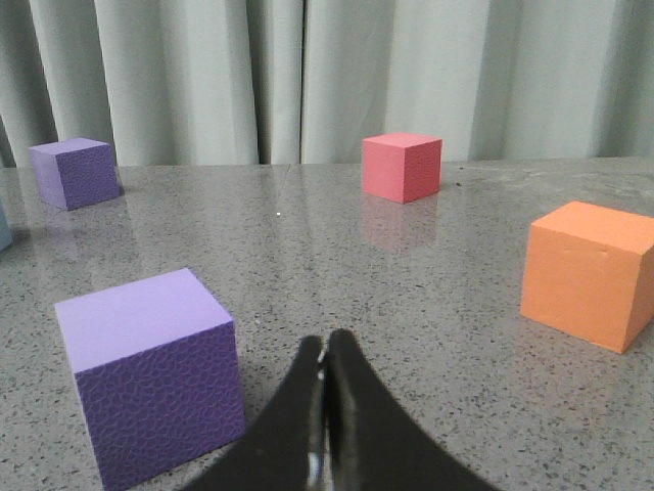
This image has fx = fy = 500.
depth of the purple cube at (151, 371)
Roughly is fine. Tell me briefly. I'd say 195 mm.
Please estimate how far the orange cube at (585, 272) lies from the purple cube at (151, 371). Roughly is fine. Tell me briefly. Somewhere around 230 mm.
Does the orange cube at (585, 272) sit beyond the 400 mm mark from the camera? No
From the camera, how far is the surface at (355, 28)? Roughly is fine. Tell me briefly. The depth is 652 mm.
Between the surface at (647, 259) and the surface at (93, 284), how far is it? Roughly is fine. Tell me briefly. Close to 356 mm.
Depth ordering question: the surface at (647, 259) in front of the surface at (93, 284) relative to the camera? Yes
